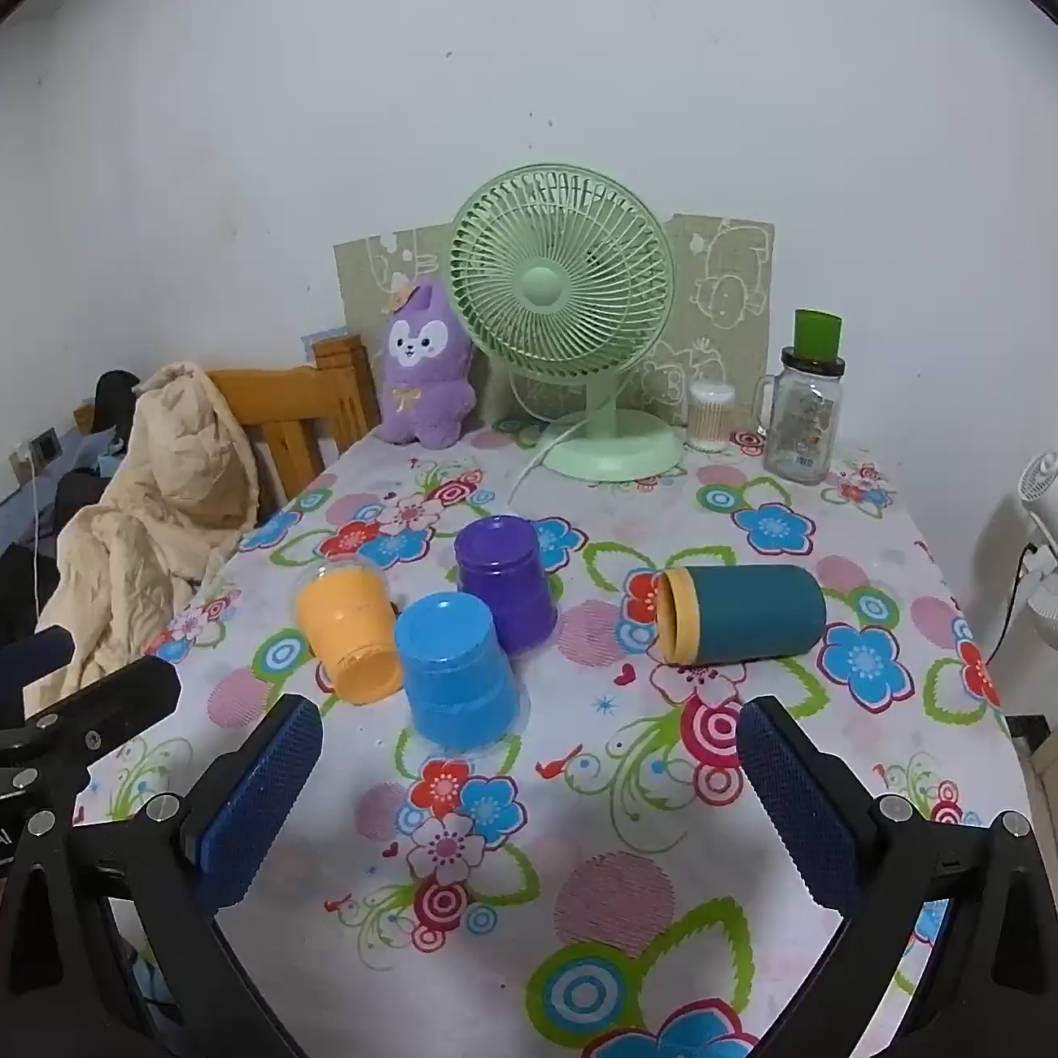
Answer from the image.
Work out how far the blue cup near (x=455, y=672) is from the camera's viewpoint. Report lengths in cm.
approximately 24.4cm
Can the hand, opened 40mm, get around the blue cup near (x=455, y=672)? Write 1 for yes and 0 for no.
0
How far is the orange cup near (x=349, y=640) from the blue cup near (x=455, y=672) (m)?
approximately 0.087m
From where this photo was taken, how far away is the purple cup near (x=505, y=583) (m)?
approximately 0.306m
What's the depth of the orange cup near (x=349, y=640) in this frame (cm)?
approximately 29.1cm
